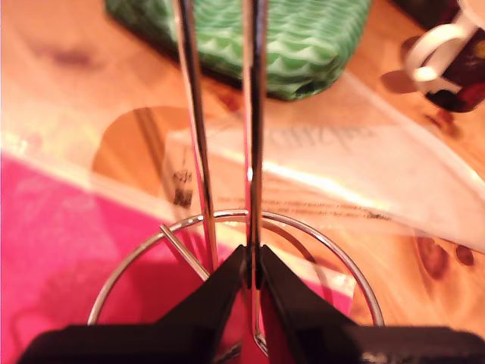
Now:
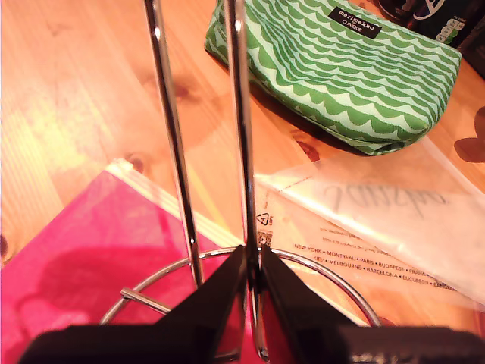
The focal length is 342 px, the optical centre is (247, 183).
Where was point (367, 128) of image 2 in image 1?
[277, 68]
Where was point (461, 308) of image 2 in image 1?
[399, 236]
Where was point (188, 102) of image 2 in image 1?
[89, 68]
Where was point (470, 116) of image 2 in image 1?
[394, 50]
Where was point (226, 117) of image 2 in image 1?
[133, 79]
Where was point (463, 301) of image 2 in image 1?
[400, 229]
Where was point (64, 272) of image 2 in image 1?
out of view
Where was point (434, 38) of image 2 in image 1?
out of view
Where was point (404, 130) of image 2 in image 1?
[312, 64]
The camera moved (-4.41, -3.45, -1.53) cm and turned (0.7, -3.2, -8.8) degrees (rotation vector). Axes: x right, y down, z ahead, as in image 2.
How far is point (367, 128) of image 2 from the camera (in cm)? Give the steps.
In image 1: (277, 68)
Lens distortion: small
With the camera's turn undone = (277, 68) rotated by (-0.7, 3.2, 8.8) degrees = (313, 79)
Shift in x = 313 - 367 = -54 px
Pixels from centre = 313 - 247 = 66 px
Depth = (focal length · move right - pixels from centre · move ahead) / shift = (342 · (-4.41) - 66 · (-1.53)) / (-54) = (-1508.22 - (-100.98)) / (-54) = -1407.24 / (-54) = 26.1 cm
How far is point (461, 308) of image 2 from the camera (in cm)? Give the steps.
In image 1: (399, 236)
Lens distortion: small
With the camera's turn undone = (399, 236) rotated by (-0.7, 3.2, 8.8) degrees = (412, 267)
Shift in x = 412 - 461 = -49 px
Pixels from centre = 412 - 247 = 165 px
Depth = (focal length · move right - pixels from centre · move ahead) / shift = (342 · (-4.41) - 165 · (-1.53)) / (-49) = (-1508.22 - (-252.45)) / (-49) = -1255.77 / (-49) = 25.6 cm
